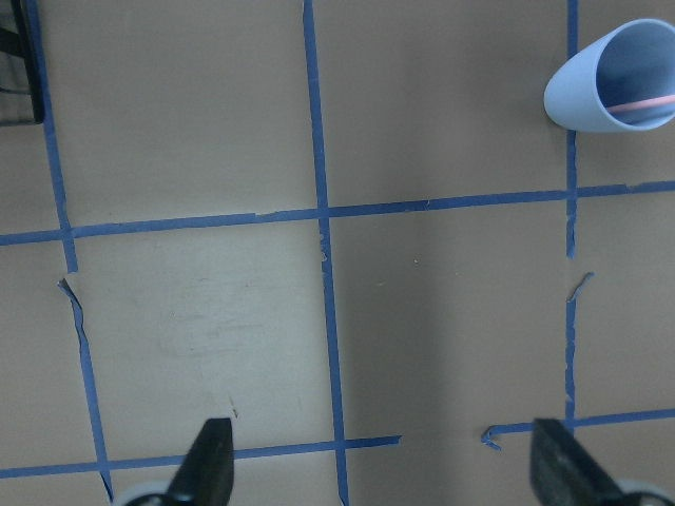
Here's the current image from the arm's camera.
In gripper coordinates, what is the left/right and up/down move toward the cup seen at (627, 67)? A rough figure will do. 23 cm to the right and 19 cm up.
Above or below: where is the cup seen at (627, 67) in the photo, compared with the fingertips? Above.
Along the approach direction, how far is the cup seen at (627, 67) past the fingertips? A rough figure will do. About 28 cm.
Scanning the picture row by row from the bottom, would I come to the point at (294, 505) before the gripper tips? Yes.
